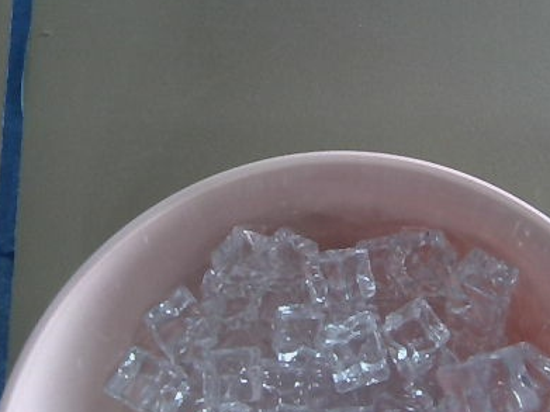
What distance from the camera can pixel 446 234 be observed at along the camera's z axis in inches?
9.01

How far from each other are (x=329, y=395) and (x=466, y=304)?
5.9 cm

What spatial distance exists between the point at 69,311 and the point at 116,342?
0.041m

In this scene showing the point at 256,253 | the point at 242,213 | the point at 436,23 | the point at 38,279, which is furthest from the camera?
the point at 38,279

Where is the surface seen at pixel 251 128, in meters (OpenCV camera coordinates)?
(-0.011, -0.035, 0.296)

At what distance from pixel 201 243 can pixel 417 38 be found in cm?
13.8

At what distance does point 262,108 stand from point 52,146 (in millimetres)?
98

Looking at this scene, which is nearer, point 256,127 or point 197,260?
point 197,260

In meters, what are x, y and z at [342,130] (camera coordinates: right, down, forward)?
(0.030, -0.034, 0.290)

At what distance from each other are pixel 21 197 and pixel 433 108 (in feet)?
0.629

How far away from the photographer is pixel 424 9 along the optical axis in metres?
0.287

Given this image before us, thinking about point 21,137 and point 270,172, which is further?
point 21,137

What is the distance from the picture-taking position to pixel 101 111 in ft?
1.007

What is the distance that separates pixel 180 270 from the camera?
0.790 feet

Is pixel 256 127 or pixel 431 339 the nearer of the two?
pixel 431 339

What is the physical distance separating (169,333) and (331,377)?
6.2 cm

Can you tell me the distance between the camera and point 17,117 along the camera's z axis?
31.3cm

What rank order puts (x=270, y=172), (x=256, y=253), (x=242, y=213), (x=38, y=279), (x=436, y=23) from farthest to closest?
(x=38, y=279)
(x=436, y=23)
(x=256, y=253)
(x=242, y=213)
(x=270, y=172)

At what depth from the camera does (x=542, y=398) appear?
8.91 inches

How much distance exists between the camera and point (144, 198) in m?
0.302

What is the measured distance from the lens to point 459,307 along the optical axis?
0.233 meters

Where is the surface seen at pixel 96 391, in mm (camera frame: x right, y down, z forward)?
(-62, 65, 241)

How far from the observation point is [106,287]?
212 millimetres
